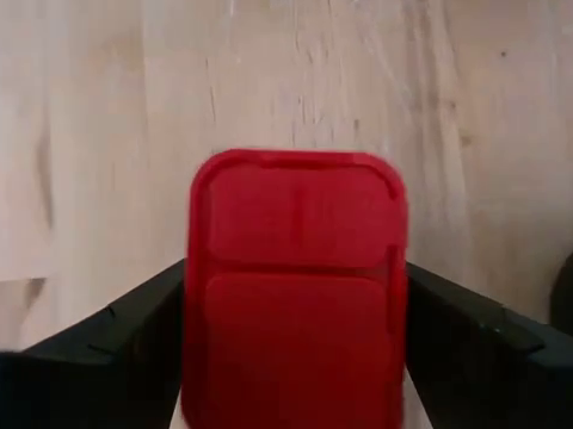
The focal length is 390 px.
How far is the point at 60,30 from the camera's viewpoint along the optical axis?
15.7 cm

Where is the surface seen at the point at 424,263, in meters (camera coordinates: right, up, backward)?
(0.056, -0.020, -0.162)

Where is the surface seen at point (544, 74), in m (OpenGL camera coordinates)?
(0.107, 0.058, -0.168)

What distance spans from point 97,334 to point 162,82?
0.12 m

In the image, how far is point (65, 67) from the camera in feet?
0.51

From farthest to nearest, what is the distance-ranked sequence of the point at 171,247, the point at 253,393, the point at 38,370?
1. the point at 171,247
2. the point at 253,393
3. the point at 38,370

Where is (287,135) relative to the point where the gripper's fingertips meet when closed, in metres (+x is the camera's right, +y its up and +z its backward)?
(-0.002, 0.052, -0.051)

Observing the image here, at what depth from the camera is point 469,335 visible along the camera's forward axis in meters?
0.07

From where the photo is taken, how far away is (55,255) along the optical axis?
15.3 centimetres

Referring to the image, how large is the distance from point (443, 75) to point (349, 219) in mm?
120

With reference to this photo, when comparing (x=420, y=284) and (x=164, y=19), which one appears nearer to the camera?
(x=420, y=284)

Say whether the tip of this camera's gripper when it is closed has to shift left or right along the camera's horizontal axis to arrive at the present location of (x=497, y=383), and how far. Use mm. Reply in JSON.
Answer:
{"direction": "right", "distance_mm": 33}

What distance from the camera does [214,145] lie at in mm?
159

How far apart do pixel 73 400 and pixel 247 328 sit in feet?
0.12

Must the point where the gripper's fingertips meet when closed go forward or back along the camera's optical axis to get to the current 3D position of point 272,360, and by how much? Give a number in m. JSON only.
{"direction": "back", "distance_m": 0.035}

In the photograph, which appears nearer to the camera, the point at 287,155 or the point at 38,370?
the point at 38,370

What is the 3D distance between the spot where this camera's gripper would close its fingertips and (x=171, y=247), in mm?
69

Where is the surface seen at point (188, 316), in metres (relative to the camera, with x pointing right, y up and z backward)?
(-0.020, -0.020, -0.076)

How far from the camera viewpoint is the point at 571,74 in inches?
6.62

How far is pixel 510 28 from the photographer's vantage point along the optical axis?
16.7 cm

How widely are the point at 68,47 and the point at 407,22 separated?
0.14m

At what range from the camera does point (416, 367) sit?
3.67 inches

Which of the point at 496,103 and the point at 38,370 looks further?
the point at 496,103

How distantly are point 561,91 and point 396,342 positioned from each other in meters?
0.15

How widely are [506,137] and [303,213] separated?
0.425ft

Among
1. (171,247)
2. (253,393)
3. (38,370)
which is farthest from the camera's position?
(171,247)

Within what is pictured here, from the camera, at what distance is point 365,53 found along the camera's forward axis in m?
0.16
